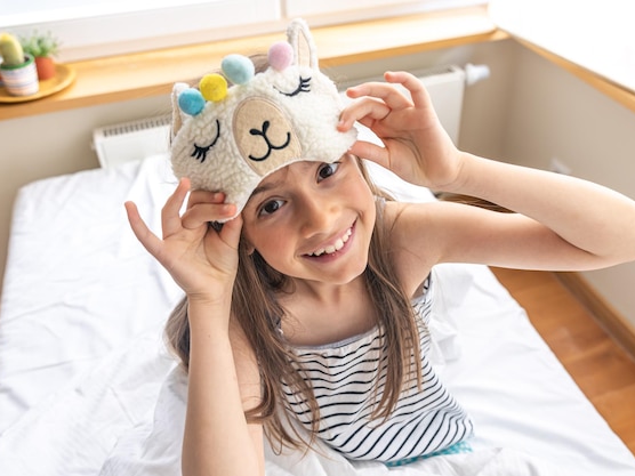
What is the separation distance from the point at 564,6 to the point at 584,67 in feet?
0.56

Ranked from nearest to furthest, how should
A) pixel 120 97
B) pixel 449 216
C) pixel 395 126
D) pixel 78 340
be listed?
1. pixel 395 126
2. pixel 449 216
3. pixel 78 340
4. pixel 120 97

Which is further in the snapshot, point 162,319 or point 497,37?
point 497,37

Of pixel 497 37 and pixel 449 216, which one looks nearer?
pixel 449 216

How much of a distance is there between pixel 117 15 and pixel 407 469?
54.5 inches

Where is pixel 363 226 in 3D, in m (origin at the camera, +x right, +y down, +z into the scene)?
(0.06, -0.02, 0.85)

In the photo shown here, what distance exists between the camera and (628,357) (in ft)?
5.54

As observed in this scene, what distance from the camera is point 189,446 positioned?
791mm

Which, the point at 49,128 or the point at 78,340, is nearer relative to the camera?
the point at 78,340

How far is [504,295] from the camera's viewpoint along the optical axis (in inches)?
53.4

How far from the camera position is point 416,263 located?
0.98m

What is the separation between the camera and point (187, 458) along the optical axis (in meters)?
0.79

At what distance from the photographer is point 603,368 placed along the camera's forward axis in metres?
1.67

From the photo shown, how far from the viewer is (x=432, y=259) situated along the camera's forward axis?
97 cm

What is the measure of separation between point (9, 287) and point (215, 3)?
0.93 metres

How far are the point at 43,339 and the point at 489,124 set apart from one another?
5.02ft

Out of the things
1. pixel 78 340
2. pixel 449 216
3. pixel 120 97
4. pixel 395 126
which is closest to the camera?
pixel 395 126

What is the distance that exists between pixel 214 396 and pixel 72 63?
1.30 meters

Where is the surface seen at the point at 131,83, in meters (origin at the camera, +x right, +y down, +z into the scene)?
(-0.48, -0.40, 1.64)

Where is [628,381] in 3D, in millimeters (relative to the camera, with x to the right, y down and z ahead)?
(818, 378, 1629)

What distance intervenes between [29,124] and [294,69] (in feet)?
3.91

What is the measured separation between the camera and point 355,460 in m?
1.03

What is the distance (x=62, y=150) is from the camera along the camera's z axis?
174cm
